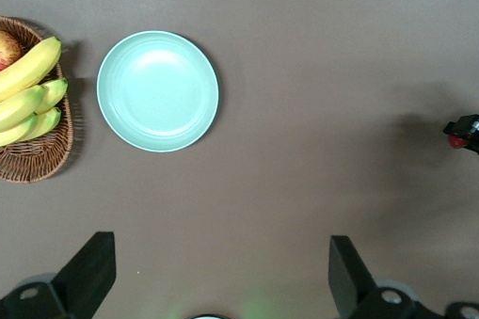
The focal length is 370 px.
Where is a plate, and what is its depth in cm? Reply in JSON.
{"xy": [158, 90], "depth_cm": 61.0}
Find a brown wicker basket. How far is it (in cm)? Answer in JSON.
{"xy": [30, 161], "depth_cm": 63.8}
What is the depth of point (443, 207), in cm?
64.8
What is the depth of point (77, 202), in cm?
67.0
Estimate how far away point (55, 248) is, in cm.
69.5
